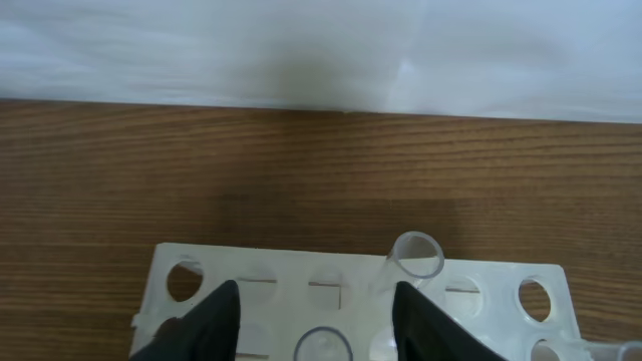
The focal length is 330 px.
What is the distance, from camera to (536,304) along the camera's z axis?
0.142 metres

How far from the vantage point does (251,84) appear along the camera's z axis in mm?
261

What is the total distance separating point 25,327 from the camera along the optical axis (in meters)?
0.210

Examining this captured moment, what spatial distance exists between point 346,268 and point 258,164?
0.472 ft

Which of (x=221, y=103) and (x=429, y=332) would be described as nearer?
(x=429, y=332)

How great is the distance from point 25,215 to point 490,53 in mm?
355

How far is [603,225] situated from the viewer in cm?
24.6

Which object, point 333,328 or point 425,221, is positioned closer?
point 333,328

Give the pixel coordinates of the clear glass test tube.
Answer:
(323, 347)

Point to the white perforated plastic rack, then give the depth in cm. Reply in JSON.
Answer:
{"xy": [172, 302], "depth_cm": 13.4}

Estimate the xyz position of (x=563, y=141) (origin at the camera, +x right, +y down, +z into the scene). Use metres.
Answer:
(0.213, -0.034, 0.276)

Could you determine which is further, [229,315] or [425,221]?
[425,221]

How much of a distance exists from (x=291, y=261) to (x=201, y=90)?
0.190 m

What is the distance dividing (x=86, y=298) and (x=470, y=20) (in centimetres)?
30.7

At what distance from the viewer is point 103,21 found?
20.9 centimetres

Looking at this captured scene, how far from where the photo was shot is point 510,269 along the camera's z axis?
0.142 m

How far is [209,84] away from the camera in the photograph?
0.263m

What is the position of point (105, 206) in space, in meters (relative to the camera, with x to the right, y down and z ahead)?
(-0.159, 0.019, 0.245)

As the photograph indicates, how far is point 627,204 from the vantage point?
253mm
